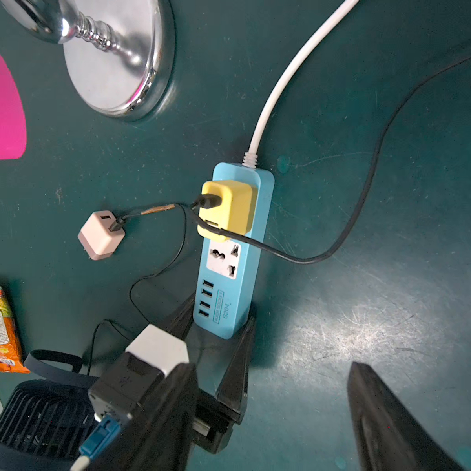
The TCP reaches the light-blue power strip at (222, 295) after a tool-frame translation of 4.1 cm to the left, 7.9 cm down and 14.1 cm forward.
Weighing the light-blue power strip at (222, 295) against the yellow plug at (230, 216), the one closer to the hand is the yellow plug.
